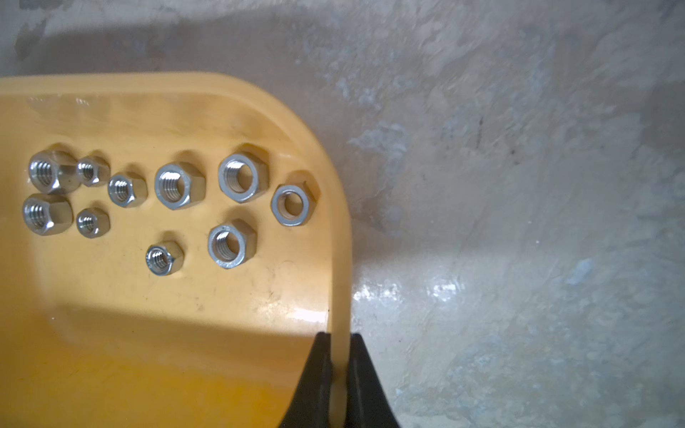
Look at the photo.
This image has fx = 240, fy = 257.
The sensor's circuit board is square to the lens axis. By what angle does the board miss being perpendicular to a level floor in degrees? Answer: 77
